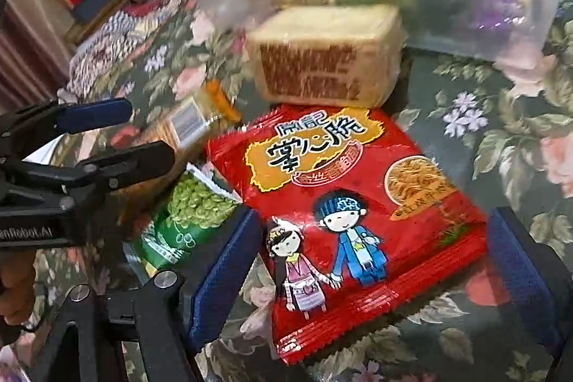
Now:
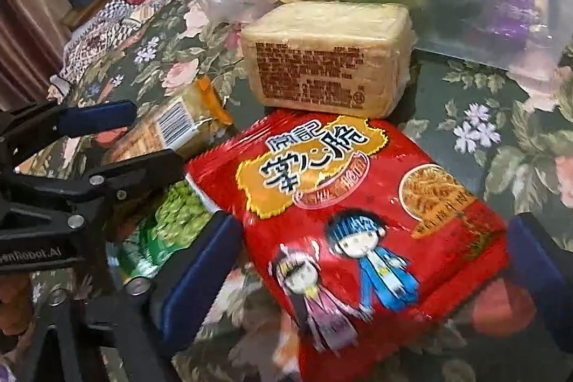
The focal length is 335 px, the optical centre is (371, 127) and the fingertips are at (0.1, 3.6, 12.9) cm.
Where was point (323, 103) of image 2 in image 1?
[323, 97]
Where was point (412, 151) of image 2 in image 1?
[402, 142]
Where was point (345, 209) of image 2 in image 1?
[335, 189]
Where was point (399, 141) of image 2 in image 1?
[392, 132]
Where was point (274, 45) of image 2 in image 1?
[276, 46]
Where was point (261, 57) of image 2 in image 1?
[265, 58]
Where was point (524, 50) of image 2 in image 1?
[509, 42]
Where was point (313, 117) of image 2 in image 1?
[318, 108]
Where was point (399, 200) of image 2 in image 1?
[384, 186]
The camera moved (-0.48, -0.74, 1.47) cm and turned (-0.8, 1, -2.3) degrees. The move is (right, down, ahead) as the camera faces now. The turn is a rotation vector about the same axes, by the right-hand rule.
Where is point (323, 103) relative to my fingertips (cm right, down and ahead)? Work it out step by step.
Match in image 1: (323, 97)
Lens distortion: small
Corrected for the turn = (323, 97) rotated by (0.8, -1, 2.3) degrees = (318, 90)
Shift in y = 90 − 103 = -13 px
Pixels from centre = 90 − 127 = -37 px
Depth = (focal length × move down − pixels from centre × move ahead) ÷ shift = (335 × (-0.74) − (-37) × 1.47) ÷ (-13) = (-247.9 − (-54.39)) ÷ (-13) = -193.51 ÷ (-13) = 14.9 cm
Right of the camera = (x − centre x) × depth ÷ focal length = (323 − 371) × 14.9 ÷ 335 = -2.1 cm
Down from the camera = (y − centre y) × depth ÷ focal length = (103 − 127) × 14.9 ÷ 335 = -1.1 cm
From the fingertips = (right, down, depth) − fingertips = (-2.1, -1.1, 14.9) − (0.1, 3.6, 12.9) = (-2.2, -4.7, 2.0) cm
Between the fingers? no
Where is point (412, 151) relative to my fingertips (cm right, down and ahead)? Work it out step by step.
Match in image 1: (402, 142)
Lens distortion: small
Corrected for the turn = (402, 142) rotated by (0.8, -1, 2.3) degrees = (396, 138)
Shift in x = 396 − 412 = -16 px
Pixels from centre = 396 − 371 = 25 px
Depth = (focal length × move right − pixels from centre × move ahead) ÷ shift = (335 × (-0.48) − 25 × 1.47) ÷ (-16) = (-160.8 − 36.75) ÷ (-16) = -197.55 ÷ (-16) = 12.3 cm
Right of the camera = (x − centre x) × depth ÷ focal length = (412 − 371) × 12.3 ÷ 335 = 1.5 cm
Down from the camera = (y − centre y) × depth ÷ focal length = (151 − 127) × 12.3 ÷ 335 = 0.9 cm
From the fingertips = (right, down, depth) − fingertips = (1.5, 0.9, 12.3) − (0.1, 3.6, 12.9) = (1.4, -2.7, -0.6) cm
Between the fingers? no
